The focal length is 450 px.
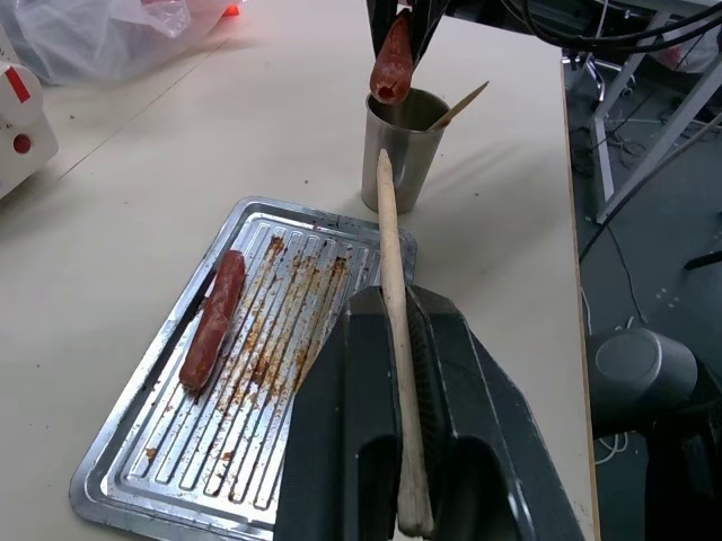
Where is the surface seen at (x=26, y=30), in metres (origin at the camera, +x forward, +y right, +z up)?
(0.386, -0.290, 0.212)

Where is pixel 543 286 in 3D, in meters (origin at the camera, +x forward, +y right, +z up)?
(0.319, 0.137, -0.012)

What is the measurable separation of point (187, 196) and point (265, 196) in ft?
0.197

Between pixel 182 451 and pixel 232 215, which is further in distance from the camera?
pixel 232 215

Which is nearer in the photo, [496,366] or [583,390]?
[496,366]

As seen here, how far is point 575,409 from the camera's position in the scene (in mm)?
258

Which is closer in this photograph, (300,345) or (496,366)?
(496,366)

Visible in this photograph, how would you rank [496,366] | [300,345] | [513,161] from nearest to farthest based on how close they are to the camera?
[496,366], [300,345], [513,161]

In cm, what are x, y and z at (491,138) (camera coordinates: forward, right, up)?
(44.8, 13.8, 13.6)

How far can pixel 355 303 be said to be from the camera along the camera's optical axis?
0.268 feet

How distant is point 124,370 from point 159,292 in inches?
2.19

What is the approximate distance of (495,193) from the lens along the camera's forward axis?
1.269 feet

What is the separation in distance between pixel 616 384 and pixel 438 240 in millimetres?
245

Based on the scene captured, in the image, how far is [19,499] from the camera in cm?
19.7

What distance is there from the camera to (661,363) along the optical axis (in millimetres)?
398

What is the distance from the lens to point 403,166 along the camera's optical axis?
0.324 meters

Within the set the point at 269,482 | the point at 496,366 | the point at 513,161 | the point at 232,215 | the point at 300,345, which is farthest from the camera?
the point at 513,161

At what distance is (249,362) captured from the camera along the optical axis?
0.828ft

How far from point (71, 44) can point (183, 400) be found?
14.41 inches

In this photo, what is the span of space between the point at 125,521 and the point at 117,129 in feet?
1.091

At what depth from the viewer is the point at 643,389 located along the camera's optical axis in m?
0.398

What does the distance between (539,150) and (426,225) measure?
18.2 centimetres

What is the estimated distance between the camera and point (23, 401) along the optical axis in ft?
0.742
